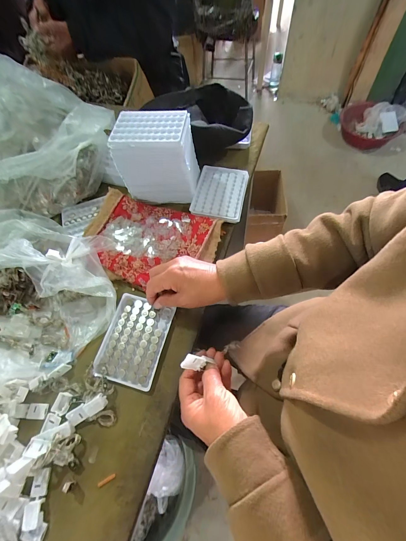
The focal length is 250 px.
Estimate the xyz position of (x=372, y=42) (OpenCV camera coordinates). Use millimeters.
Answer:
(824, -1108, 1223)

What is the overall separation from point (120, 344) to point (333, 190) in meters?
1.574

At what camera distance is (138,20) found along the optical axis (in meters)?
0.730

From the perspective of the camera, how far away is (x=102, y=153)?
524 millimetres

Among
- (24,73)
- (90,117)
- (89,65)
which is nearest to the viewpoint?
(90,117)

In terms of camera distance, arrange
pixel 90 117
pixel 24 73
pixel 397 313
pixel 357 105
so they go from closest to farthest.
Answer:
1. pixel 397 313
2. pixel 90 117
3. pixel 24 73
4. pixel 357 105

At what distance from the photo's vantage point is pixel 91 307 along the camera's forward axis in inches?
16.25

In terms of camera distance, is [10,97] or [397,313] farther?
[10,97]

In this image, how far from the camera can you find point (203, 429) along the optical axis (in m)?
0.272

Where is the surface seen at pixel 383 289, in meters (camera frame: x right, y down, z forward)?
(0.161, 0.017, 0.225)

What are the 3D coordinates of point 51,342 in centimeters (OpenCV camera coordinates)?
(-23.2, 11.1, 38.7)

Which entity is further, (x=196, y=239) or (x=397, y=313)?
(x=196, y=239)

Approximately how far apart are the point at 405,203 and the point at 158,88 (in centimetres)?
101.7

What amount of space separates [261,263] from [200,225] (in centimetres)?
16.8

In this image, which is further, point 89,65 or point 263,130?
point 89,65

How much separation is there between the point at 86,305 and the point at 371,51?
1763 millimetres

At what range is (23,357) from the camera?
1.194 ft

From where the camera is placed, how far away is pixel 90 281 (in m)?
0.385

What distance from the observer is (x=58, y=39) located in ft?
2.281

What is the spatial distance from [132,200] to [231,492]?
0.450 metres

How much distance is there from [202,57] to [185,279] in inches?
75.45

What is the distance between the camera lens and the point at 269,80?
1.945 meters

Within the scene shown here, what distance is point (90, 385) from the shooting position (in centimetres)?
35.3
